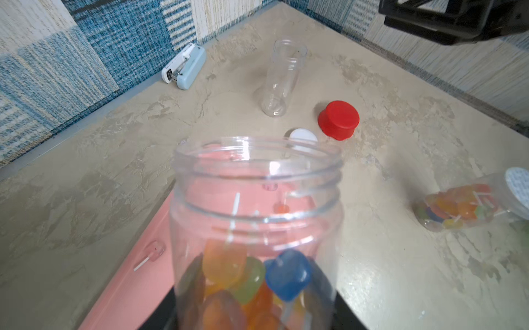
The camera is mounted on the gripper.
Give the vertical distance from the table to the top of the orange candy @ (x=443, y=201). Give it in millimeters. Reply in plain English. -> Its top is 57 mm up.
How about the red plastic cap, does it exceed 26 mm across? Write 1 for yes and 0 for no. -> 1
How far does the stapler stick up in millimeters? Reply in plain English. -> It's 29 mm tall.
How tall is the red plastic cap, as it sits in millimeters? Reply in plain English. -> Its top is 30 mm up.
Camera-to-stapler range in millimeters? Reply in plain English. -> Close to 360 mm.
